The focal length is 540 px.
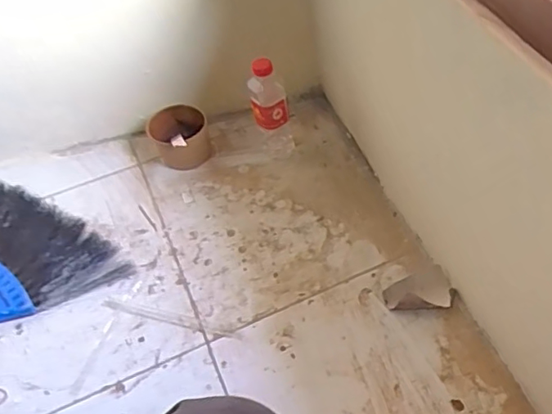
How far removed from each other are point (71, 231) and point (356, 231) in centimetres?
45.3

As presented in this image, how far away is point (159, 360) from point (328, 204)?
14.34 inches

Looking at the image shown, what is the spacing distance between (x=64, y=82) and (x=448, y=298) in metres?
0.734

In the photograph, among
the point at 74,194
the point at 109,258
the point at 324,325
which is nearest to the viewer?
the point at 324,325

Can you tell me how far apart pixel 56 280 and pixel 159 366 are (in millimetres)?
222

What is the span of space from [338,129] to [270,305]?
38.1 centimetres

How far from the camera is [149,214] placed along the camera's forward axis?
3.083ft

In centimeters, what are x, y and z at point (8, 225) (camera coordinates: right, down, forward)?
(-41.6, 3.2, 92.2)

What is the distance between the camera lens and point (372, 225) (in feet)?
2.863

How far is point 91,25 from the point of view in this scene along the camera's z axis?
877mm

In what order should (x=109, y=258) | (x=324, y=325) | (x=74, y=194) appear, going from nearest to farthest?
(x=324, y=325) → (x=109, y=258) → (x=74, y=194)

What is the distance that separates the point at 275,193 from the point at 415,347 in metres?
0.368

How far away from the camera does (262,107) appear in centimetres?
89.6

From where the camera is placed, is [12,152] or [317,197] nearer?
[317,197]

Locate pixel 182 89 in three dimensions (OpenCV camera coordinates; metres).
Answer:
(-0.169, -0.218, 1.062)

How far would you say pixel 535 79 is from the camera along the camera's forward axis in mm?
443

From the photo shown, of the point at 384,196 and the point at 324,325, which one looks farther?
the point at 384,196

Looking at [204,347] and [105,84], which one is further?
[105,84]

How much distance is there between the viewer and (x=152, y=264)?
0.876m

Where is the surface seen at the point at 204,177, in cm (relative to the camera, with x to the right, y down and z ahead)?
(-12.2, -5.1, 98.8)

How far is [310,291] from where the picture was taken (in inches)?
31.94

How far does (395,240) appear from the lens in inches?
33.25

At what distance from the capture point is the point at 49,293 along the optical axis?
2.792ft
